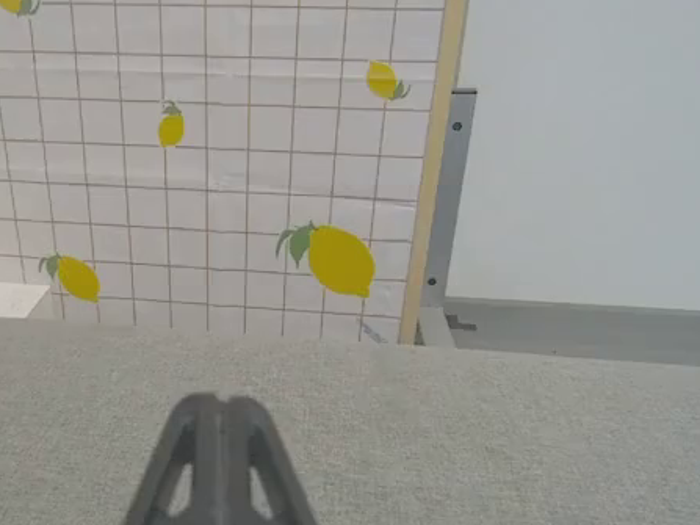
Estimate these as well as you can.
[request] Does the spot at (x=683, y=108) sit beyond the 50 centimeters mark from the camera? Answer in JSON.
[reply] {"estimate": true}
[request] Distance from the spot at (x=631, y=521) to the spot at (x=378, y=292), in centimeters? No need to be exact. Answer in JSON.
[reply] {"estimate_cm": 66}
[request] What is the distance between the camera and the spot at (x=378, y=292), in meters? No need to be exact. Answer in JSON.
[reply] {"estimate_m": 0.99}
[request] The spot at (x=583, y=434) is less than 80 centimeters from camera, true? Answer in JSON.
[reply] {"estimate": true}
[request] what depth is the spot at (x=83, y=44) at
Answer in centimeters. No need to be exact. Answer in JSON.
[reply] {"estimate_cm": 86}
